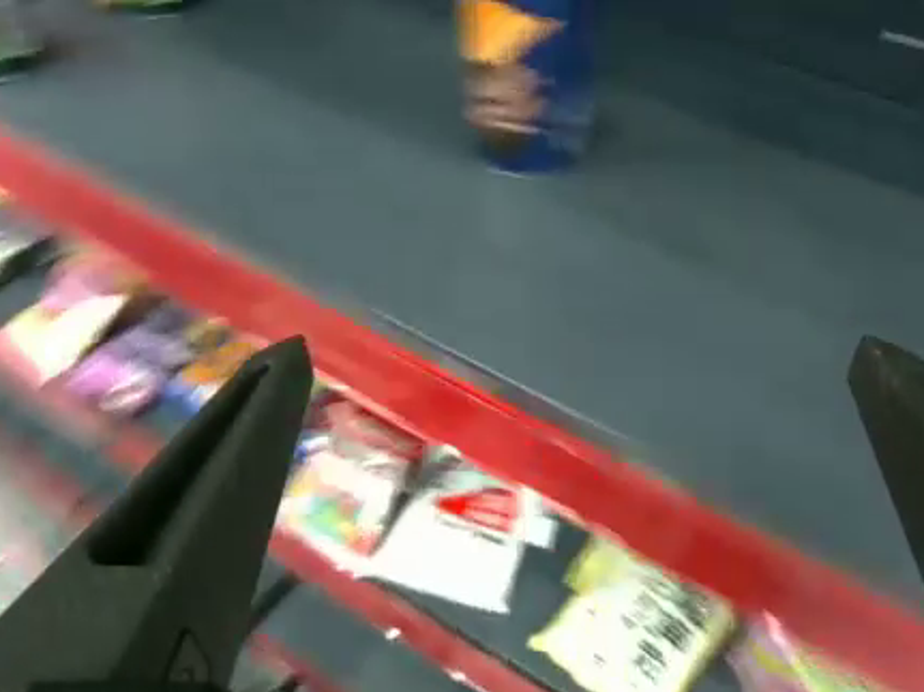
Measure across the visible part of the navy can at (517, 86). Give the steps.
True size ≈ 7.4 cm
Endpoints: (465, 88), (592, 85)
Apparent size = √((592 - 465)² + (88 - 85)²) = 127 px
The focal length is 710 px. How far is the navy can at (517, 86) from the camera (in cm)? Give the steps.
Depth = focal length × true size / apparent size = 710 × 7.4 / 127 = 41.4 cm
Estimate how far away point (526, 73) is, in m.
0.386
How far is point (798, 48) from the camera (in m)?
0.459
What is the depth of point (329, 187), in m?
0.424
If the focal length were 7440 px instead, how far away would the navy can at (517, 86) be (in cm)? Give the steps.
Depth = focal length × true size / apparent size = 7440 × 7.4 / 127 = 433.5 cm
